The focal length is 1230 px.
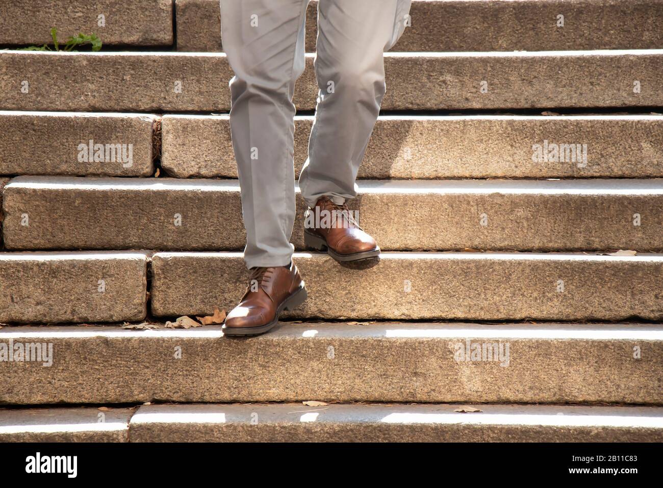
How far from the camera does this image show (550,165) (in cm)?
544

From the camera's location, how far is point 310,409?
4207 millimetres

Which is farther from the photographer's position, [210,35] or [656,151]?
[210,35]

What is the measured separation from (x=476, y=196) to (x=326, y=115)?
85cm

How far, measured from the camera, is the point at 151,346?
4.32m

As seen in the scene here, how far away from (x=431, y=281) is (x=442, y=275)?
49 mm

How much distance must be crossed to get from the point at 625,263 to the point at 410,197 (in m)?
0.92

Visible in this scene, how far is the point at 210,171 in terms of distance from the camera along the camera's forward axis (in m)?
5.52

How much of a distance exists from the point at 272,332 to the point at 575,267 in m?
1.18

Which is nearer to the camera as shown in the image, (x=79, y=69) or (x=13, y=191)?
(x=13, y=191)

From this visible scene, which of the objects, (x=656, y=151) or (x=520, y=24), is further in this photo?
(x=520, y=24)

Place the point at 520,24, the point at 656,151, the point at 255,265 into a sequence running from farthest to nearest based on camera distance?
the point at 520,24 → the point at 656,151 → the point at 255,265

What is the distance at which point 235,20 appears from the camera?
406cm

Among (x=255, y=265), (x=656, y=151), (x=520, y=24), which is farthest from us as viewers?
(x=520, y=24)

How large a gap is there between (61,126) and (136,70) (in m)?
0.71

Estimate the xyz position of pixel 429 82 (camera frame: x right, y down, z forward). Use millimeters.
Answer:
(482, -792, 6023)

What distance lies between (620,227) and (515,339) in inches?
34.8

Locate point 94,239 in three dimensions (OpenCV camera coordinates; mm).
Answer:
(-953, -19, 4926)

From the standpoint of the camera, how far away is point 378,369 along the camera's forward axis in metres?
4.33

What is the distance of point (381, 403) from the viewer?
432cm

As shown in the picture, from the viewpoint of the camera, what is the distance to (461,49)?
21.8 feet

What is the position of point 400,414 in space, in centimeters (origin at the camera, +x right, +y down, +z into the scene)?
(23, 57, 410)

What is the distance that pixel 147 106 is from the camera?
5.93m
